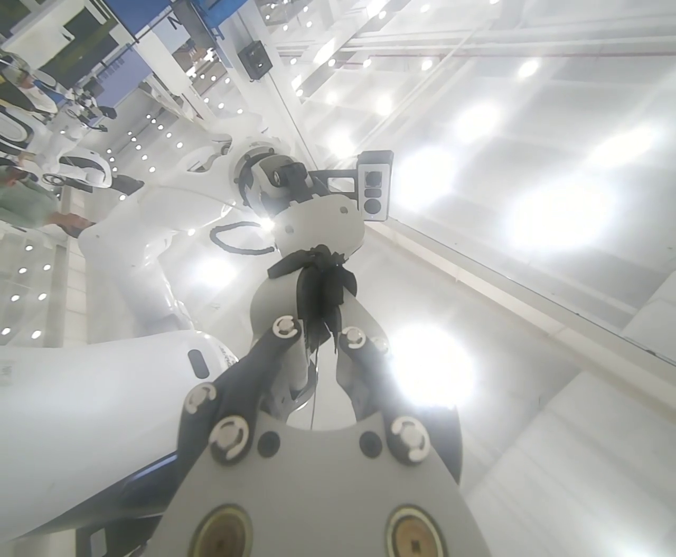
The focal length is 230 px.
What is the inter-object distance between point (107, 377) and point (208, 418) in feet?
0.982

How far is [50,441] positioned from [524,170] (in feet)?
11.198

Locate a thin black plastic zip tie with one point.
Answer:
[315,384]

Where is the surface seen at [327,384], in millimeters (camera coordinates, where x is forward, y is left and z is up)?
(2828, -30, -1294)

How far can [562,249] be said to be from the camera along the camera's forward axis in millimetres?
2024

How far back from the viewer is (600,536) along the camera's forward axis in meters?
1.483

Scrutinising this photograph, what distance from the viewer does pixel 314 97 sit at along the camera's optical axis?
4981mm

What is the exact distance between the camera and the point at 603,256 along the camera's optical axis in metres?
1.887

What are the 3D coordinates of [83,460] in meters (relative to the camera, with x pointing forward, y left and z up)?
(0.229, 0.234, -0.179)

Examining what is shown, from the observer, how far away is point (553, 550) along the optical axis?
153.4 centimetres

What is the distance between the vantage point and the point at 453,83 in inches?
126.04

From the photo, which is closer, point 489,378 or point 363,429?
point 363,429

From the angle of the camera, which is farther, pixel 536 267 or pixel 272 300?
pixel 536 267

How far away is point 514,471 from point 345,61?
6.908 meters

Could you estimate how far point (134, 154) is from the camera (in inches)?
217.04

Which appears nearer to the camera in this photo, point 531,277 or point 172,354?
point 172,354

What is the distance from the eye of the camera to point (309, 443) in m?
0.062

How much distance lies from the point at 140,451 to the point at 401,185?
329.1 centimetres
